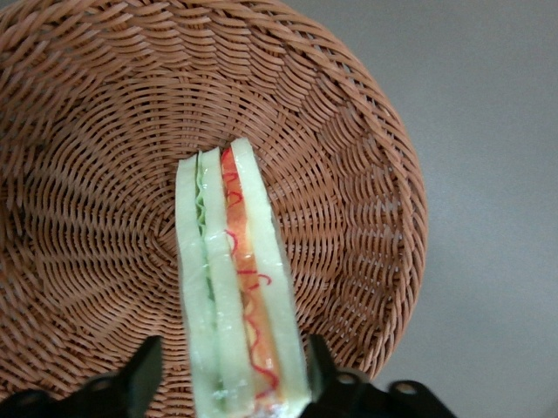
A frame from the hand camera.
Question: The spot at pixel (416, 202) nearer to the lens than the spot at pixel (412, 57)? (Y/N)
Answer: Y.

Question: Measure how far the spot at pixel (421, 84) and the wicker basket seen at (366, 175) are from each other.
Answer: About 8.7 cm.

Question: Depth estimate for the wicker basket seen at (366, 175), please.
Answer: About 21.1 cm.

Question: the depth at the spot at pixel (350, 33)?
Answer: About 22.8 cm.

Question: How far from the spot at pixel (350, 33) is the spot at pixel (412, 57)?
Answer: About 4.7 cm.

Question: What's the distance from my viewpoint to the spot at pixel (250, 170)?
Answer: About 18.8 cm.

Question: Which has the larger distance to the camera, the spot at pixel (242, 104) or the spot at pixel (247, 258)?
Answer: The spot at pixel (242, 104).

